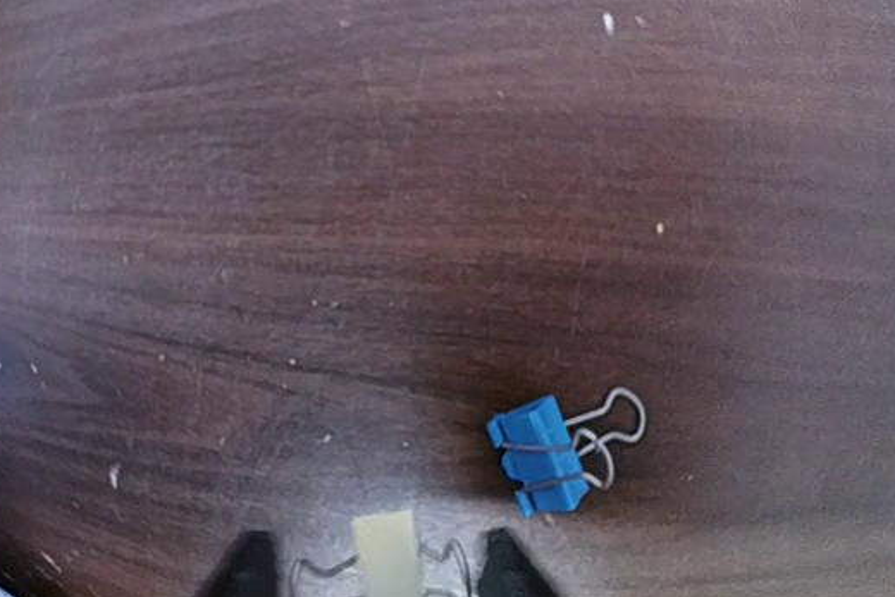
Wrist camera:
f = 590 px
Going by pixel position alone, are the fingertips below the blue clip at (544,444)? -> yes
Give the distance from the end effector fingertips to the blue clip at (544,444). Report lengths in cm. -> 4.9 cm
